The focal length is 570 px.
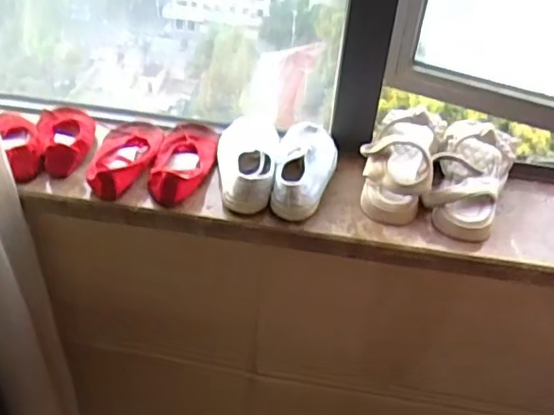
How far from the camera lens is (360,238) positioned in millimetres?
678

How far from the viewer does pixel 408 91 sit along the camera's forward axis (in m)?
0.909

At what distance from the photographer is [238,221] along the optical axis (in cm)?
68.9

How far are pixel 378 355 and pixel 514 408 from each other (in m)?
0.224

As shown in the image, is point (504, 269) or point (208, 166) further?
point (208, 166)

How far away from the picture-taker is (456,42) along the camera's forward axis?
3.779 feet

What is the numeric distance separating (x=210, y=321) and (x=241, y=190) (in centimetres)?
26.2

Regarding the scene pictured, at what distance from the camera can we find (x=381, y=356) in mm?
836

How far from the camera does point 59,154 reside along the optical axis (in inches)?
28.20

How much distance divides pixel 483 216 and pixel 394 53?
0.466 m

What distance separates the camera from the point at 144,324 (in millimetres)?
879

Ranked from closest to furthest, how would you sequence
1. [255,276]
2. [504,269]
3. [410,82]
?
1. [504,269]
2. [255,276]
3. [410,82]

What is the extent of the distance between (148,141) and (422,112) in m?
0.372

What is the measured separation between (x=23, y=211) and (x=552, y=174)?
0.704 m

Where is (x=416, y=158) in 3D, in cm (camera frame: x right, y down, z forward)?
(18.4, -6.4, 75.3)

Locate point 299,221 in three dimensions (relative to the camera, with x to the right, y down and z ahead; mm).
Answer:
(27, 17, 689)

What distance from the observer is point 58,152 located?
28.16 inches

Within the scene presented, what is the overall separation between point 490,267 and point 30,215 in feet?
1.873

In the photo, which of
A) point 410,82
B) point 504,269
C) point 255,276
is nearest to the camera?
point 504,269

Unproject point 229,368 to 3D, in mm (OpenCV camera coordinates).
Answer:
(-75, 255, 905)

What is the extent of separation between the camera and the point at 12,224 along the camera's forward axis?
709 millimetres

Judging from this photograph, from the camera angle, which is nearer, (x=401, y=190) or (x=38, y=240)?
(x=401, y=190)
